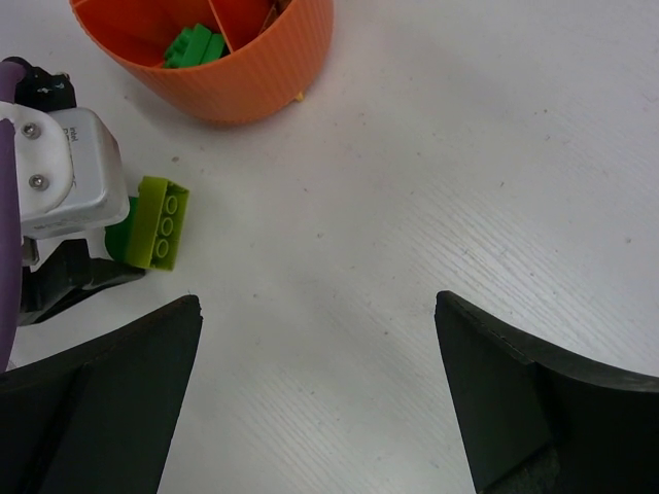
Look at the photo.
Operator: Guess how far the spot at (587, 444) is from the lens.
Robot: 6.1 centimetres
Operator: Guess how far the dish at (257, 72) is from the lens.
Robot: 22.9 centimetres
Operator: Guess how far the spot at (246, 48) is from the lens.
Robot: 20.9 centimetres
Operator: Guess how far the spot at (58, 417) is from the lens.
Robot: 7.2 centimetres
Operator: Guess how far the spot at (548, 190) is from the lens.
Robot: 27.2 centimetres
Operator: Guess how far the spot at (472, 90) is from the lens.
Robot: 28.6 centimetres
